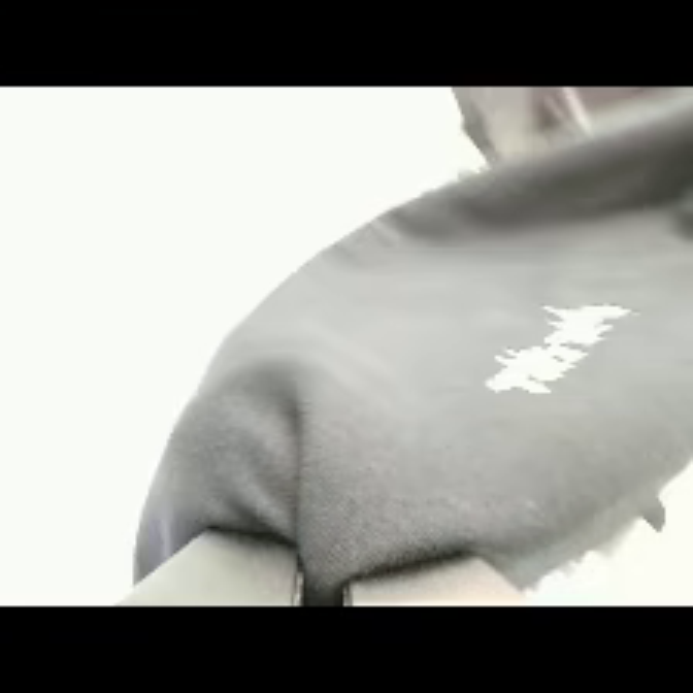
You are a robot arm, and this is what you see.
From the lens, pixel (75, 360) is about 70 cm away.
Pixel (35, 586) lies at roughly 56 cm from the camera.
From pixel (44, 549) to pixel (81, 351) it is 20 cm.
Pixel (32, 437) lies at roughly 64 cm from the camera.
